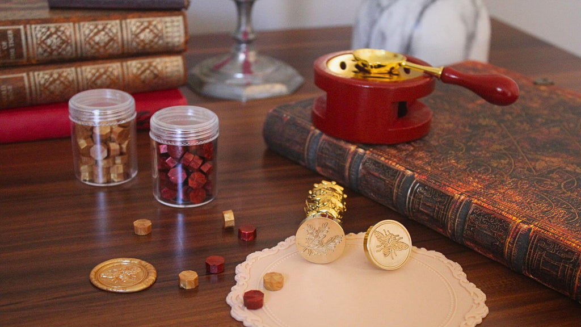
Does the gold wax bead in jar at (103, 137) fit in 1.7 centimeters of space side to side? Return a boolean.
False
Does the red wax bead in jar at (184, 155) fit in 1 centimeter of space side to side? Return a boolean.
False
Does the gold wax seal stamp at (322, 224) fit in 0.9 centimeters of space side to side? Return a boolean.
False
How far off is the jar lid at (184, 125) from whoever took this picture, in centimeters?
55.7
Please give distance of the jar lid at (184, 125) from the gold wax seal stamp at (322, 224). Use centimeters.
10.2
